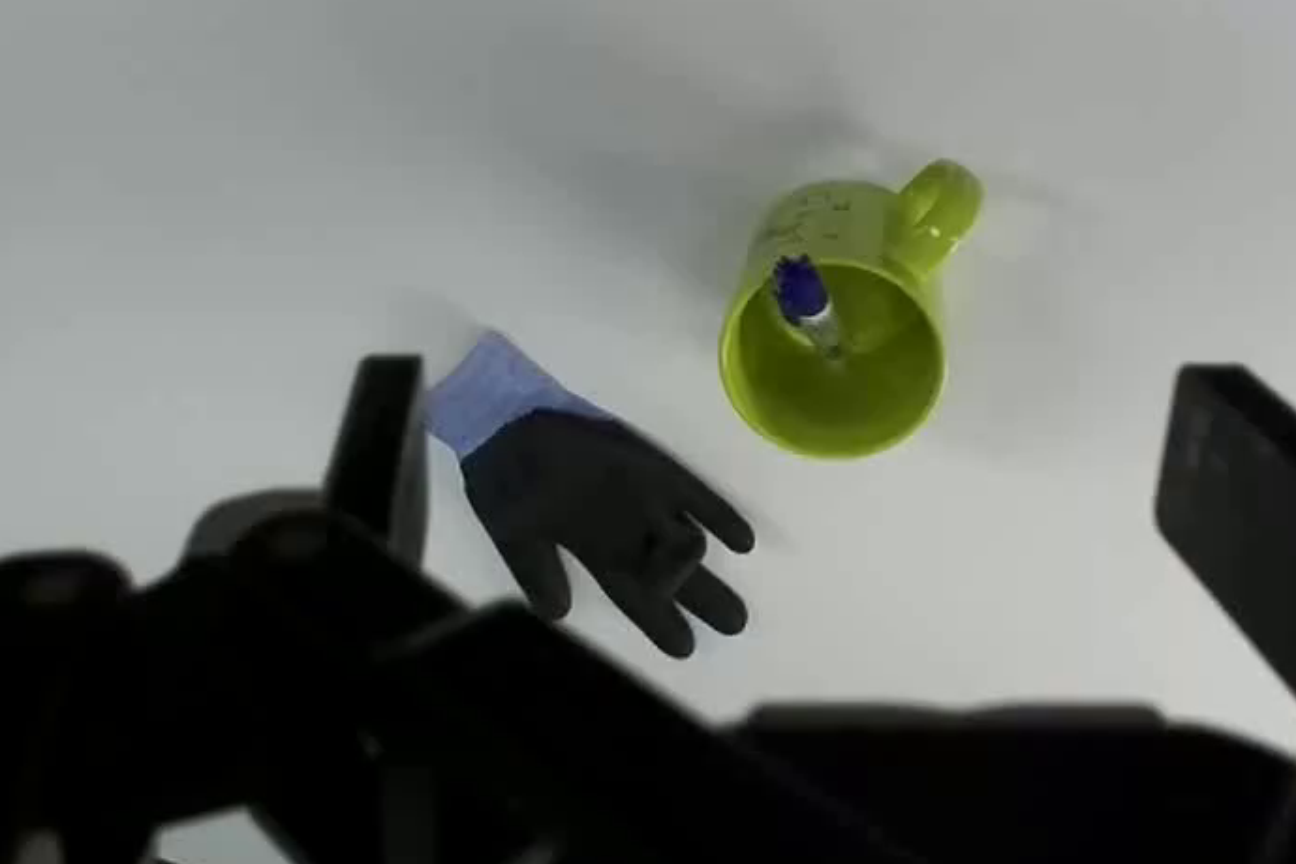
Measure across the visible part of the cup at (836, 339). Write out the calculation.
Physical span ≈ 11.8 cm
Opposite edges: (812, 454), (869, 182)
Span in pixels = √((869 − 812)² + (454 − 182)²) = 278 px
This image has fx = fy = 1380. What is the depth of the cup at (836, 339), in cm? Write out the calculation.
Distance = focal length × physical span / span in pixels = 1380 × 11.8 / 278 = 58.6 cm
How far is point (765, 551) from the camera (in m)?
0.678
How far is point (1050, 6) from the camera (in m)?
0.552
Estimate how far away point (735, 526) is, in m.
0.657
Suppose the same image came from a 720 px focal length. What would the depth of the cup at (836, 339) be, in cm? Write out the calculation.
Distance = focal length × physical span / span in pixels = 720 × 11.8 / 278 = 30.6 cm
